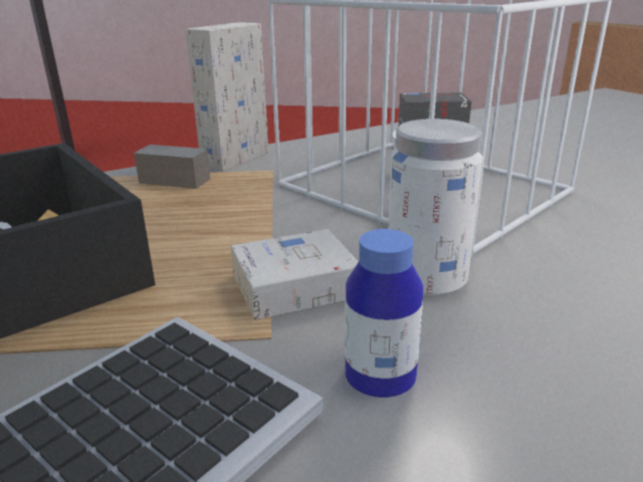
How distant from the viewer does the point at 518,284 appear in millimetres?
444

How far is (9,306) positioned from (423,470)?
29.4 cm

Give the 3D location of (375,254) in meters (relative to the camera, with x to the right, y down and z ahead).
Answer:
(0.029, 0.007, 0.297)

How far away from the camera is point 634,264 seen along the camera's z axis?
47.1cm

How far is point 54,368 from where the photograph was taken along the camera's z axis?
1.174 feet

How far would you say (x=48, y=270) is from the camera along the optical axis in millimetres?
389

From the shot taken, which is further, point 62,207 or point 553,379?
point 62,207

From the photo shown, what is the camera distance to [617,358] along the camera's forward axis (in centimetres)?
35.9

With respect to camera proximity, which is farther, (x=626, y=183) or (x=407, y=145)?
(x=626, y=183)

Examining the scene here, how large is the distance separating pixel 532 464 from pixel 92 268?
1.049 feet

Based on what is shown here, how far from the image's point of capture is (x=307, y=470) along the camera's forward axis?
0.282 metres

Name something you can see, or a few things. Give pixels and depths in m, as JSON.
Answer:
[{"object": "jar", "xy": [436, 198], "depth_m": 0.387}, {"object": "box", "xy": [228, 92], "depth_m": 0.677}, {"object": "bottle", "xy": [383, 315], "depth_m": 0.303}]

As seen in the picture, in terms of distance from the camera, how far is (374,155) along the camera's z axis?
0.757 m

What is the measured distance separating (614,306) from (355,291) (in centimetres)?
22.7

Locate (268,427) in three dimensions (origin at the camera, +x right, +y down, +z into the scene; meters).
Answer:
(-0.028, 0.097, 0.288)

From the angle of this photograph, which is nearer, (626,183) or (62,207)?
(62,207)

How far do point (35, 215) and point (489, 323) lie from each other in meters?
0.446

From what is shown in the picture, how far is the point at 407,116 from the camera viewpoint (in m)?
0.618
